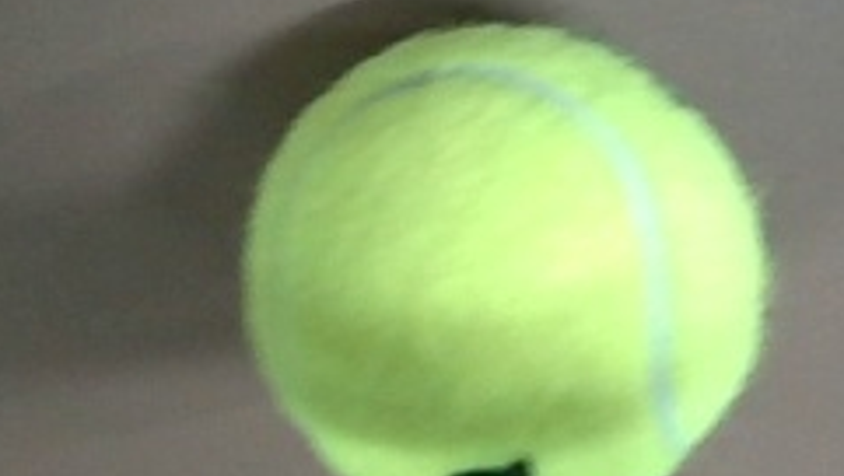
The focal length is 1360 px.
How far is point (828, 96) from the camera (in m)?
0.212
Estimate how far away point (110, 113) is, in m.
0.200
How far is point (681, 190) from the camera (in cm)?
16.4
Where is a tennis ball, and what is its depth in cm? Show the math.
Position in the image: (502, 246)
Edges: (318, 98), (682, 461)
Size in pixels = sqrt((682 - 318)^2 + (461 - 98)^2) = 514 px
Actual size: about 6.5 cm
Depth = focal length * actual size / size in pixels = 1360 * 6.5 / 514 = 17.2 cm
